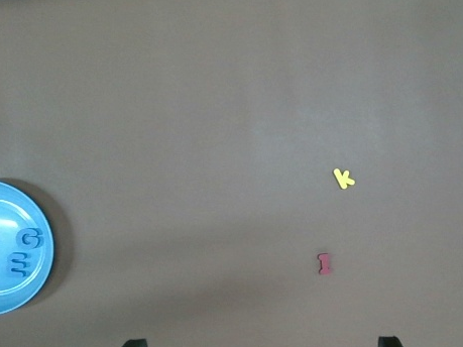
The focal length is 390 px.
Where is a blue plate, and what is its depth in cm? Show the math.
Location: (8, 234)
Edges: (9, 186), (9, 311)
Apparent size = 311 - 186 = 125 px
Physical size ≈ 18.3 cm
Distance = focal length · physical size / apparent size = 390 · 18.3 / 125 = 57.1 cm
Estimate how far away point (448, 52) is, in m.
0.603
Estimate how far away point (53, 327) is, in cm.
59.0
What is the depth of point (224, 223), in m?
0.597
